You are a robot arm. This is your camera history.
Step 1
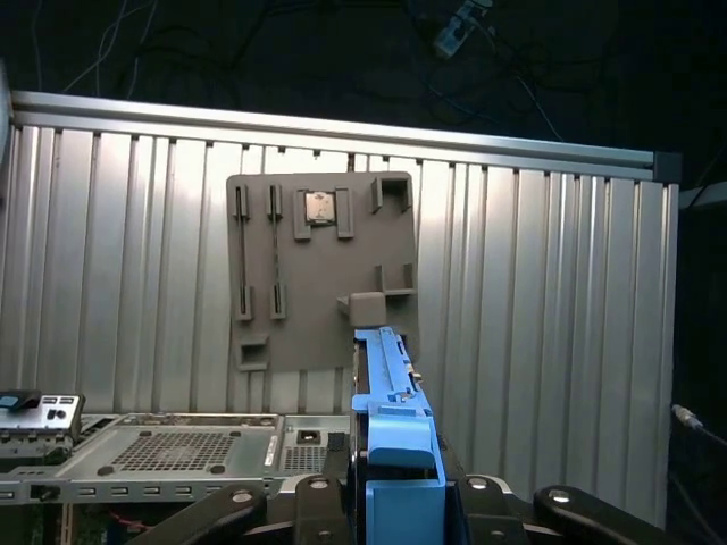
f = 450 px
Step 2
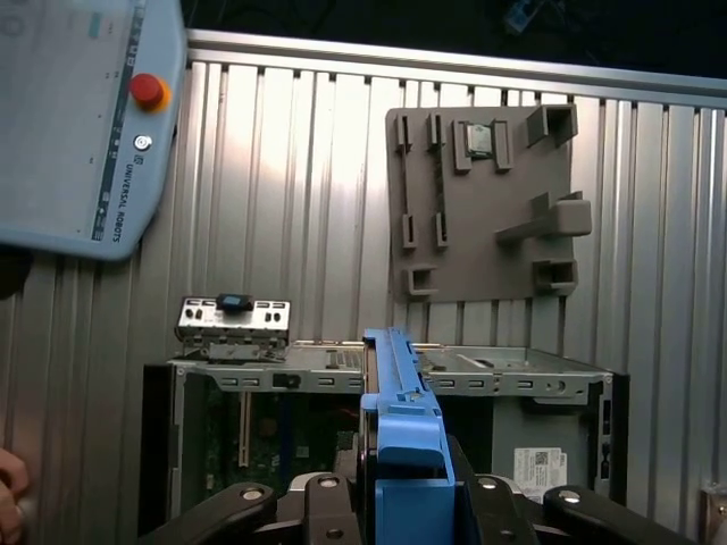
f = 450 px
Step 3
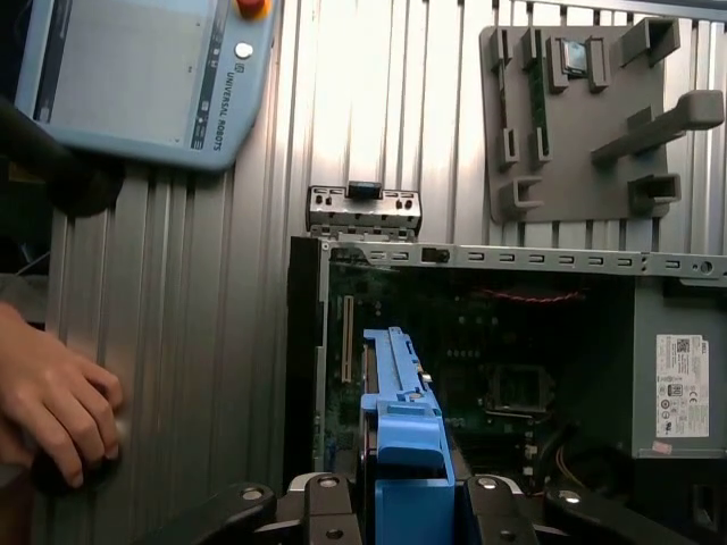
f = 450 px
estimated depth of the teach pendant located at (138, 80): 0.44 metres
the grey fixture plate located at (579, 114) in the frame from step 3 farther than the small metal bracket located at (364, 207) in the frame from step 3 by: 0.14 metres
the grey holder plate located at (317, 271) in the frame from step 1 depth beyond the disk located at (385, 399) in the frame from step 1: 0.36 metres
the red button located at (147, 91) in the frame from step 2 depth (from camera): 0.44 metres
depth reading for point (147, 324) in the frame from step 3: 0.46 metres
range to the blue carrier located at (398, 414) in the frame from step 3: 0.13 metres
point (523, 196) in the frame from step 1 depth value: 0.54 metres
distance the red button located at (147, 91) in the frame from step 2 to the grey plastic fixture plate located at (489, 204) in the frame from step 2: 0.37 metres
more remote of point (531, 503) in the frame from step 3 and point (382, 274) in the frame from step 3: point (382, 274) in the frame from step 3
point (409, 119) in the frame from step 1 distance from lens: 1.36 metres
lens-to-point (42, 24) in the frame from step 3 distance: 0.43 metres
